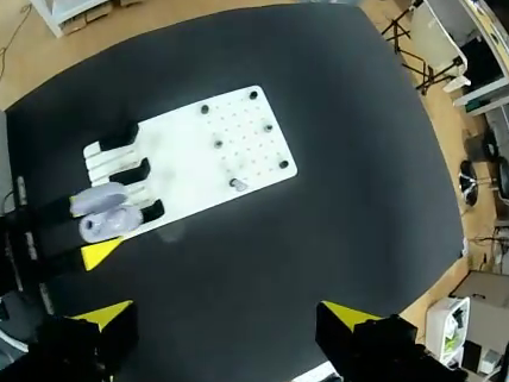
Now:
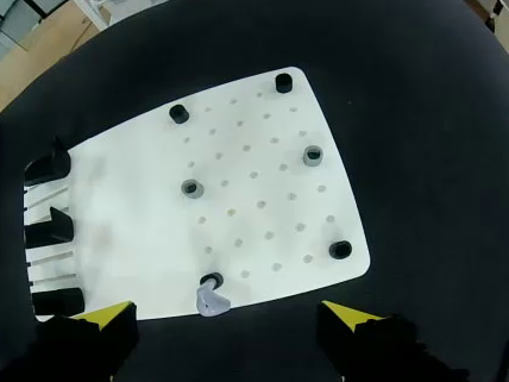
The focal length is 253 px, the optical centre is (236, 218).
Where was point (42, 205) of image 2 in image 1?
[110, 163]
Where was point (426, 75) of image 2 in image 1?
[324, 83]
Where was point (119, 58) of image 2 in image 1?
[147, 69]
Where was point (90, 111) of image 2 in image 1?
[136, 104]
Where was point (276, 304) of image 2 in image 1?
[260, 191]
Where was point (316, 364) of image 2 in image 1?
[283, 218]
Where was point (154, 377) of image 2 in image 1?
[205, 246]
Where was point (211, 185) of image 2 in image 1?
[224, 142]
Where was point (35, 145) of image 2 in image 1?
[83, 127]
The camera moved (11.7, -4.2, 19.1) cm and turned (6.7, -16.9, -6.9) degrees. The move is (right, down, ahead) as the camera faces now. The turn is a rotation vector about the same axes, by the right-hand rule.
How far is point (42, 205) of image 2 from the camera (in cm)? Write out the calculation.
Match in image 1: (110, 163)
Lens distortion: too large to triangulate
Depth ≈ 19.3 cm
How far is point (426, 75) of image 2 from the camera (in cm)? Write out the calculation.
Match in image 1: (324, 83)
Lens distortion: too large to triangulate
Depth ≈ 15.1 cm
